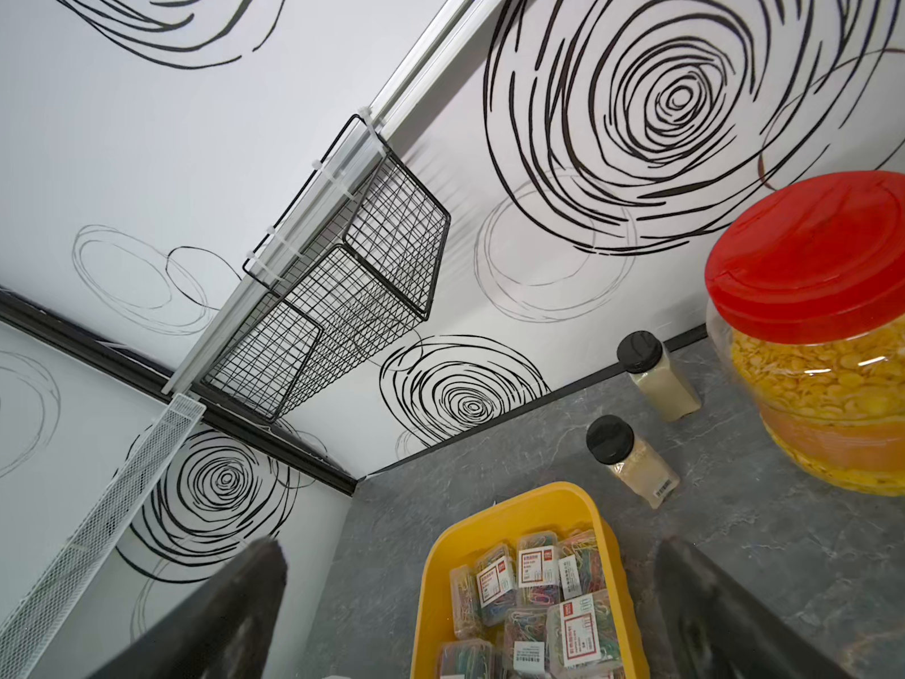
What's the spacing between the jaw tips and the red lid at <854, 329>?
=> 232 millimetres.
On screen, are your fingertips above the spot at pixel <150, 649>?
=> Yes.
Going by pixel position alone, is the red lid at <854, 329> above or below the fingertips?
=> Above.
